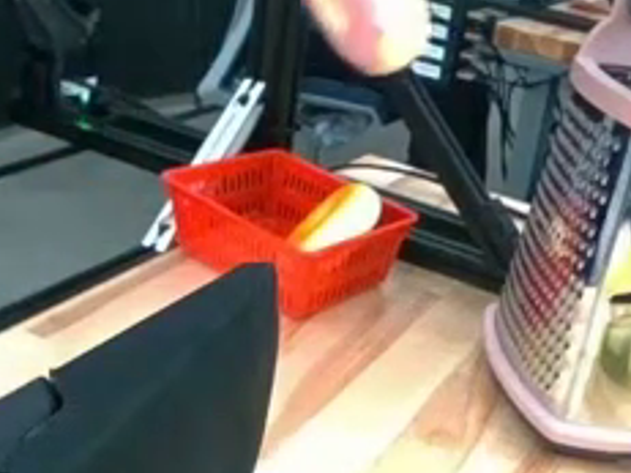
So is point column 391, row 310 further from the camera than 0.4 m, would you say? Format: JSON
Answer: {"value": true}
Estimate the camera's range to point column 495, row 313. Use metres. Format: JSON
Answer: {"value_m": 0.580}
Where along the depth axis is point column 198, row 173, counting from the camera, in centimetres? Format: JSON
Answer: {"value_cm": 67.1}
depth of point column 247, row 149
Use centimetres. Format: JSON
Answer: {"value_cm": 72.5}
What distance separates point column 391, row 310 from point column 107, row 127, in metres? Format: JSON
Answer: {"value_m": 0.376}
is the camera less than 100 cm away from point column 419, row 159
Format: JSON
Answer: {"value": true}
